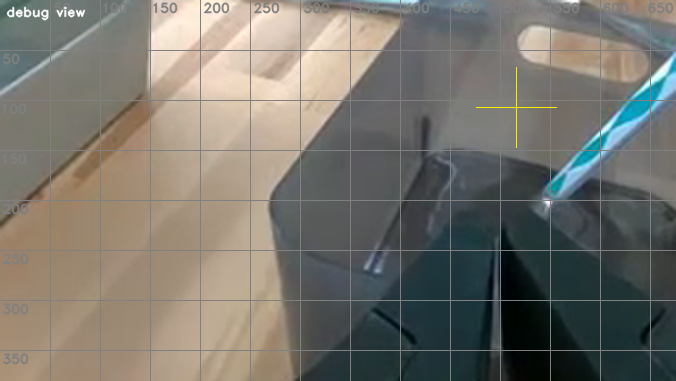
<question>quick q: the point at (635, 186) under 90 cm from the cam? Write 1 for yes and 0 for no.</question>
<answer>1</answer>
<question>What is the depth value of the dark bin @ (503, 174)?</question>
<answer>About 35.5 cm</answer>
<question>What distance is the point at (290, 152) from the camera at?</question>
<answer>About 37.9 cm</answer>
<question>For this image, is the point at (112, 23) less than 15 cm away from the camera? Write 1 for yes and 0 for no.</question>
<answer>0</answer>
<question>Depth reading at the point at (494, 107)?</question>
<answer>About 34.9 cm</answer>
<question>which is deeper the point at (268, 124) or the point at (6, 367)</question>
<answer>The point at (268, 124)</answer>
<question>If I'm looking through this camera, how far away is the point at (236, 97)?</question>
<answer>About 41.5 cm</answer>
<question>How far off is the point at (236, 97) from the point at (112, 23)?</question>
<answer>About 7.7 cm</answer>
